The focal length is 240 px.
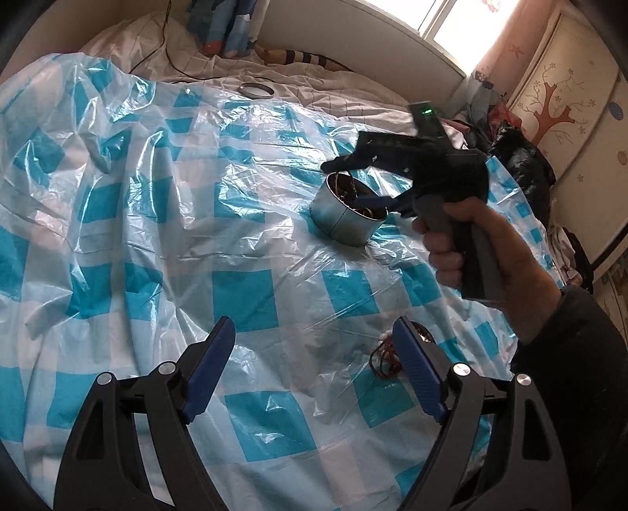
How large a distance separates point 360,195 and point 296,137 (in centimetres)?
19.4

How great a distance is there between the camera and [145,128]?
10.00 inches

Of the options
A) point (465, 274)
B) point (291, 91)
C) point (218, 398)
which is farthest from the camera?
point (291, 91)

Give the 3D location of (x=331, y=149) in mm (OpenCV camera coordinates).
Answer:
(39, -216, 456)

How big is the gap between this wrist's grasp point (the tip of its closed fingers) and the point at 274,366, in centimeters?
8.3

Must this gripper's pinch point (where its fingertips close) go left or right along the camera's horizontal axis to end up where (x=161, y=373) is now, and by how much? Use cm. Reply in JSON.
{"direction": "left", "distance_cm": 5.4}

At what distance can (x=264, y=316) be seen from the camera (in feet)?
0.670

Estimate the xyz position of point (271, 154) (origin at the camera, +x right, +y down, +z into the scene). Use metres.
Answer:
(-0.064, -0.163, 0.361)

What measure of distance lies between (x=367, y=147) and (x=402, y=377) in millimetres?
225

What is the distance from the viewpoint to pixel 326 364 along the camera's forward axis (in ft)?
0.653

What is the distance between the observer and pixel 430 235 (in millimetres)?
200

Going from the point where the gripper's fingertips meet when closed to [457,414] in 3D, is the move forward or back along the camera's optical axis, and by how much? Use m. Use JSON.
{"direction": "back", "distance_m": 0.081}

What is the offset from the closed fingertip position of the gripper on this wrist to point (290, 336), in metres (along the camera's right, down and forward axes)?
(-0.018, 0.035, 0.070)

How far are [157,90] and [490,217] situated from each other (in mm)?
611

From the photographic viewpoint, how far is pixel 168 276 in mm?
195

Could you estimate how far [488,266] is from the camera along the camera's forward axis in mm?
163

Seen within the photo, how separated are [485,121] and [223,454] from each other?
1636 millimetres

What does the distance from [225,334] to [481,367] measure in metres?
0.319

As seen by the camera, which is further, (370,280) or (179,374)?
(370,280)

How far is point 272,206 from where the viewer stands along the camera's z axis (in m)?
0.279

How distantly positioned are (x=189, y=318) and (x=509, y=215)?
3.279 feet

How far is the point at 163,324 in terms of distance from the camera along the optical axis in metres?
0.167

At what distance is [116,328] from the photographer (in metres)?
0.145

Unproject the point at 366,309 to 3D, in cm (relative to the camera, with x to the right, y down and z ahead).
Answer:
(5.8, 5.7, 24.5)

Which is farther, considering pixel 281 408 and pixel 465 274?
pixel 465 274

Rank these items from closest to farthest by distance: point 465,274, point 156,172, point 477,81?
point 465,274 → point 156,172 → point 477,81

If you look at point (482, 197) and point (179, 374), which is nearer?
point (179, 374)
